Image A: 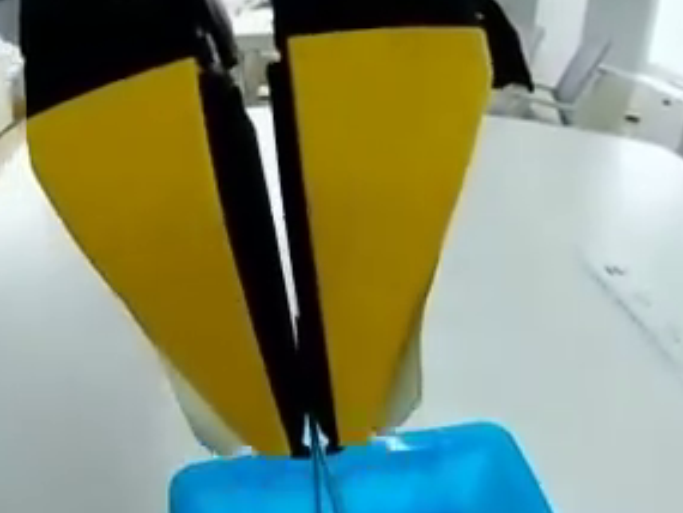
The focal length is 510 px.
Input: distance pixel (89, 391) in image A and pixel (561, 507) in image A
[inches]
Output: 9.8 in
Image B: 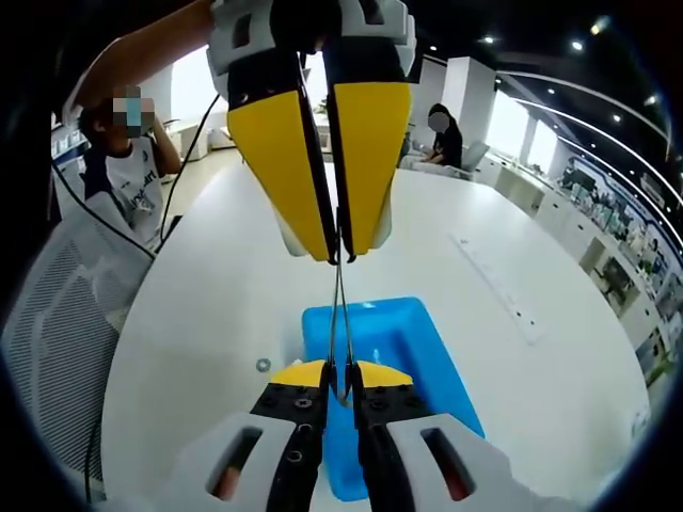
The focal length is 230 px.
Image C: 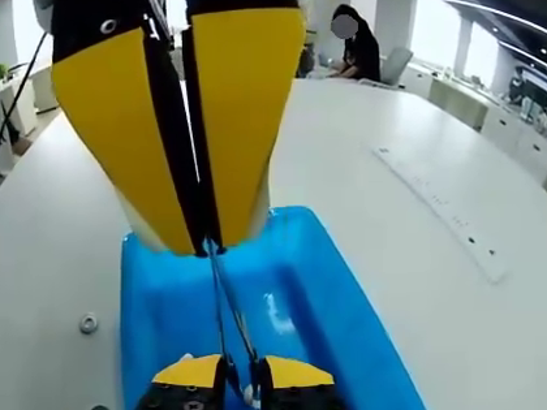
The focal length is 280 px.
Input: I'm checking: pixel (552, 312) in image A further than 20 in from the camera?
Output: no
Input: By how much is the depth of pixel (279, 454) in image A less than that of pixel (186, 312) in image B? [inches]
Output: 6.7 in
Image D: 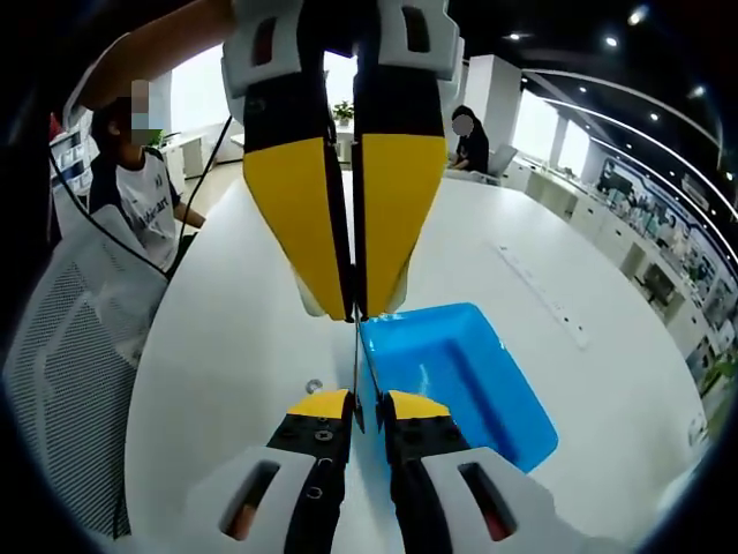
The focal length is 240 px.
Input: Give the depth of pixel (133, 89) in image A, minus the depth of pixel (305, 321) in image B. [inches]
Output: -5.6 in
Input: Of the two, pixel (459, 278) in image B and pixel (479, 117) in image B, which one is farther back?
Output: pixel (479, 117) in image B
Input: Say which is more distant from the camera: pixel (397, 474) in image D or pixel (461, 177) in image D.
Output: pixel (461, 177) in image D
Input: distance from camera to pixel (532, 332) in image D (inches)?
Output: 10.9 in
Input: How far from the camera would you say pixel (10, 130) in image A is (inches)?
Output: 147.5 in
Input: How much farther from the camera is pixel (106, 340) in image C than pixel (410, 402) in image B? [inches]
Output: 2.9 in
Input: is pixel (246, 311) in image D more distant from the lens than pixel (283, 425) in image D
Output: yes
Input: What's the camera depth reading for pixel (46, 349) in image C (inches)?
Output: 4.7 in
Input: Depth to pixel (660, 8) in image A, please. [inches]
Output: 136.9 in
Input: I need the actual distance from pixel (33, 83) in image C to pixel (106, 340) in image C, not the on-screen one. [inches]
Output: 177.9 in
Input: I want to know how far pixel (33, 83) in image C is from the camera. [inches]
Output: 100.6 in
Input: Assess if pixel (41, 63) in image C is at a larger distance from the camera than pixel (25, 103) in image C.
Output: yes
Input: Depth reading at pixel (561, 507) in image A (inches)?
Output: 7.8 in
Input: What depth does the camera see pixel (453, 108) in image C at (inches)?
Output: 95.0 in
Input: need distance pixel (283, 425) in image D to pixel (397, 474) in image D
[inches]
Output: 1.7 in
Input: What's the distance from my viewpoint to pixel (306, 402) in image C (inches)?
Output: 2.6 in
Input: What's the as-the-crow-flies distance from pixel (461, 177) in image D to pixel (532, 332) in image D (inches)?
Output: 81.4 in
